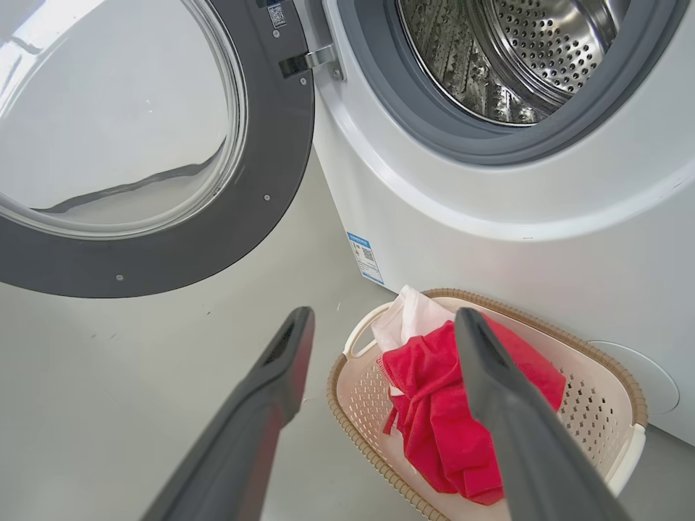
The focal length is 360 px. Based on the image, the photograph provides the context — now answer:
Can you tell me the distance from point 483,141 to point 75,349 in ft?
3.600

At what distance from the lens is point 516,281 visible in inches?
16.38

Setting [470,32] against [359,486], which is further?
[470,32]

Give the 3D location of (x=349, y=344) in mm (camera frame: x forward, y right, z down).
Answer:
(447, 0, 108)

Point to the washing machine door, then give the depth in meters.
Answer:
(127, 270), 0.475 meters

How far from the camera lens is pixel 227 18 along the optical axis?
16.18 inches

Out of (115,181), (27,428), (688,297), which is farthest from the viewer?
(27,428)

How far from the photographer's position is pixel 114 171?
41.5 centimetres

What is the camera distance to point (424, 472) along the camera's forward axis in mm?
386

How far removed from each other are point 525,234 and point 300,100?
0.325 m

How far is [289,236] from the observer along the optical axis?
3.542ft

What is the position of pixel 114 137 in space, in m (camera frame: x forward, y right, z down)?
(0.402, -0.250, -0.131)

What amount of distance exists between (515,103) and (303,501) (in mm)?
766

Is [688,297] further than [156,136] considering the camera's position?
No

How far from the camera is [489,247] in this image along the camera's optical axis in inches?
16.61

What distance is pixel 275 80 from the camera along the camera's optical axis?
17.97 inches

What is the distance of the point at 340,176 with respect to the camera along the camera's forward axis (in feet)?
1.977

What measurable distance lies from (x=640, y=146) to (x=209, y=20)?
1.417ft

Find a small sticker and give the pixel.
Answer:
[275,15]
